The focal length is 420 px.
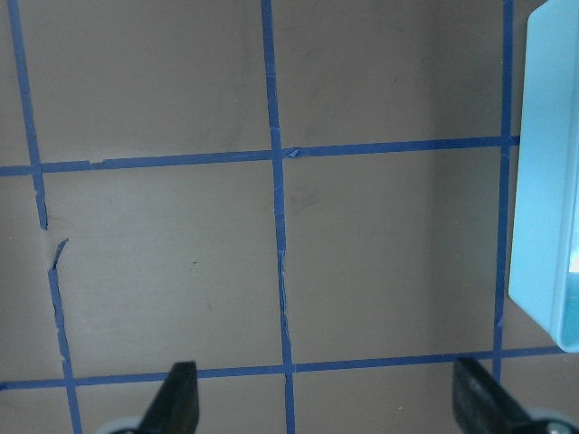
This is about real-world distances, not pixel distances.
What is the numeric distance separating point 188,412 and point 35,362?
0.437m

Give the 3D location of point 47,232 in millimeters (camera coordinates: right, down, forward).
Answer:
(-258, 17, 445)

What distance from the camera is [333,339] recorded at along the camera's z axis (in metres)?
0.475

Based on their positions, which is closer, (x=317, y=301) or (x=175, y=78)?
(x=175, y=78)

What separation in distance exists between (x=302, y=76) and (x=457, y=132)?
0.556 ft

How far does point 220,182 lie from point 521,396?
430 millimetres

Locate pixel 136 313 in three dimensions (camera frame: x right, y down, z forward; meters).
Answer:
(-0.171, 0.106, 0.464)

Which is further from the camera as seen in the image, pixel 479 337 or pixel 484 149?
pixel 479 337

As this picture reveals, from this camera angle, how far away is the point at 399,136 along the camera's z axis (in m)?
0.435

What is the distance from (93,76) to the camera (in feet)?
1.365

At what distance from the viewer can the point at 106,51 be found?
0.412m

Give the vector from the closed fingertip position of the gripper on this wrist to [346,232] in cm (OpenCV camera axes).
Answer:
(4.7, -4.1, 29.3)

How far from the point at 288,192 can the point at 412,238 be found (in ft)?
0.473

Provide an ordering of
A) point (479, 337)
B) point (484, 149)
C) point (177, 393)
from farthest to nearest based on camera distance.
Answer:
1. point (479, 337)
2. point (484, 149)
3. point (177, 393)

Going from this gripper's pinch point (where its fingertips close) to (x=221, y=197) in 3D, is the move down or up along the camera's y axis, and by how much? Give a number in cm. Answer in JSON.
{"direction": "up", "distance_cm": 7.8}

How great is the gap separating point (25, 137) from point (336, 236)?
1.099 feet

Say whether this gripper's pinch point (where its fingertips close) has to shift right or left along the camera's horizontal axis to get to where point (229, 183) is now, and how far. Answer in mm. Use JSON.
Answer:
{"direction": "left", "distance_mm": 77}

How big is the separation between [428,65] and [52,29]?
37.1 centimetres

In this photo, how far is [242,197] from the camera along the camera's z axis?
443mm

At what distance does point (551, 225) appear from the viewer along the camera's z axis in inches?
14.96

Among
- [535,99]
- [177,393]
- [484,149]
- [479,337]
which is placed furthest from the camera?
[479,337]

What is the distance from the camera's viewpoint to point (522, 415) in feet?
0.363

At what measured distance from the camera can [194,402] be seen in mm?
140

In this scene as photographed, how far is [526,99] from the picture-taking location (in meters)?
0.419

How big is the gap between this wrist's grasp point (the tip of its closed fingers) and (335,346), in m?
0.332

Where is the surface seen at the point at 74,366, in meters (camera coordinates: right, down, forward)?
(-0.245, 0.169, 0.474)
